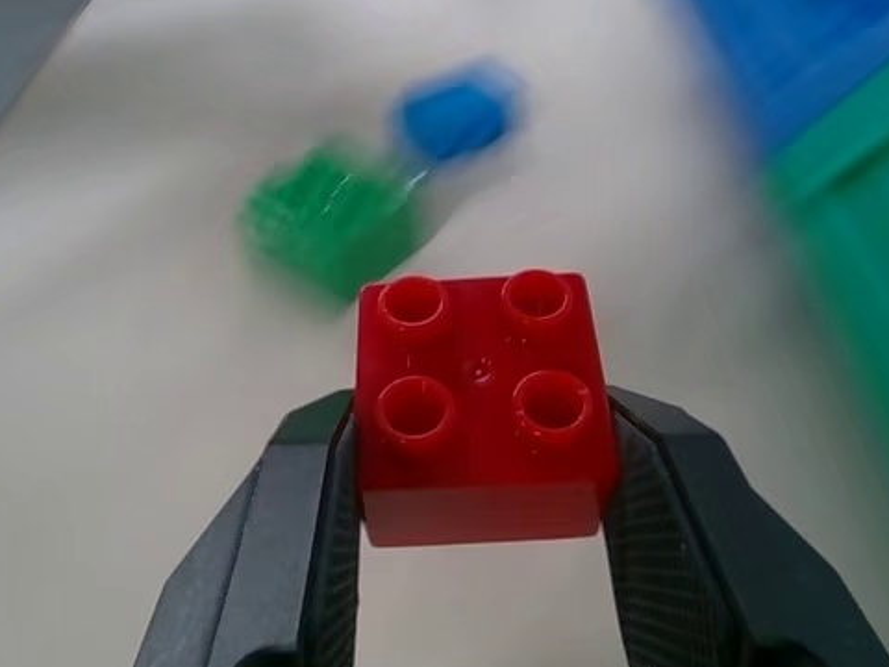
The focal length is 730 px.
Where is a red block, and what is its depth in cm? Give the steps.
Location: (482, 408)
Opposite edges: (476, 278), (492, 541)
Apparent size = √((492 - 476)² + (541 - 278)²) = 263 px
True size ≈ 3.4 cm
Distance from the camera = focal length · true size / apparent size = 730 · 3.4 / 263 = 9.4 cm
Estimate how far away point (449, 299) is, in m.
0.097
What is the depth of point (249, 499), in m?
0.070
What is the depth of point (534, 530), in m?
0.094
